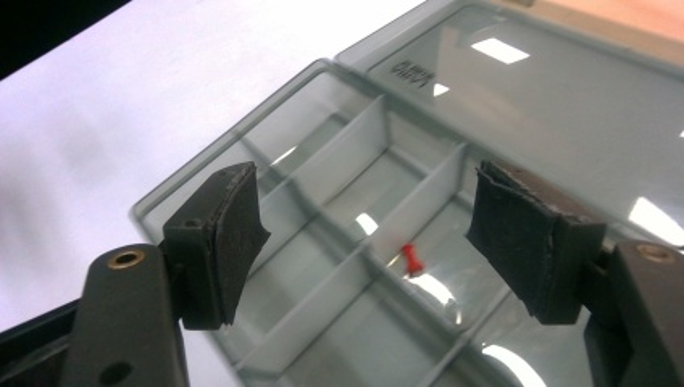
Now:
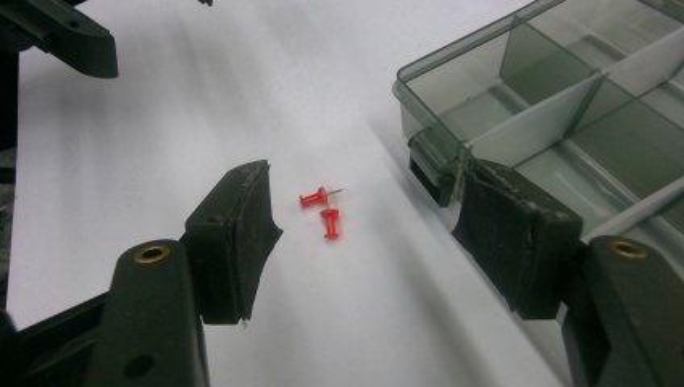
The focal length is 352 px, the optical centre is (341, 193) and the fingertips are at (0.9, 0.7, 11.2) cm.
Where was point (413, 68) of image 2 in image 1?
[148, 200]
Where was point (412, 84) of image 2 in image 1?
[149, 217]
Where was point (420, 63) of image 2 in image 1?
[152, 196]
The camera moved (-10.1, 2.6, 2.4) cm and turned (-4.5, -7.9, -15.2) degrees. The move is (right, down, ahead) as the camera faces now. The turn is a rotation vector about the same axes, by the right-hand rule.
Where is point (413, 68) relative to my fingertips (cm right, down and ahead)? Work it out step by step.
Match in image 1: (148, 200)
Lens distortion: small
Corrected for the turn = (148, 200) rotated by (4.5, 7.9, 15.2) degrees = (214, 131)
Parallax in x = 214 - 413 = -199 px
Pixels from centre = 214 - 341 = -127 px
Depth = (focal length · move right - pixels from centre · move ahead) / parallax = (352 · (-10.1) - (-127) · 2.4) / (-199) = (-3555.2 - (-304.8)) / (-199) = -3250.4 / (-199) = 16.3 cm
Right of the camera = (x - centre x) · depth / focal length = (413 - 341) · 16.3 / 352 = 3.3 cm
Down from the camera = (y - centre y) · depth / focal length = (68 - 193) · 16.3 / 352 = -5.8 cm
From the fingertips = (right, down, depth) - fingertips = (3.3, -5.8, 16.3) - (0.9, 0.7, 11.2) = (2.4, -6.5, 5.1) cm
Is that point where the fingertips would close? no
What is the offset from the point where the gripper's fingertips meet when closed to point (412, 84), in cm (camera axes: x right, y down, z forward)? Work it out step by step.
Match in image 1: (149, 217)
Lens distortion: small
Corrected for the turn = (149, 217) rotated by (4.5, 7.9, 15.2) degrees = (211, 147)
Parallax in x = 211 - 412 = -201 px
Pixels from centre = 211 - 341 = -130 px
Depth = (focal length · move right - pixels from centre · move ahead) / parallax = (352 · (-10.1) - (-130) · 2.4) / (-201) = (-3555.2 - (-312)) / (-201) = -3243.2 / (-201) = 16.1 cm
Right of the camera = (x - centre x) · depth / focal length = (412 - 341) · 16.1 / 352 = 3.2 cm
Down from the camera = (y - centre y) · depth / focal length = (84 - 193) · 16.1 / 352 = -5.0 cm
From the fingertips = (right, down, depth) - fingertips = (3.2, -5.0, 16.1) - (0.9, 0.7, 11.2) = (2.3, -5.7, 4.9) cm
Is that point where the fingertips would close? no
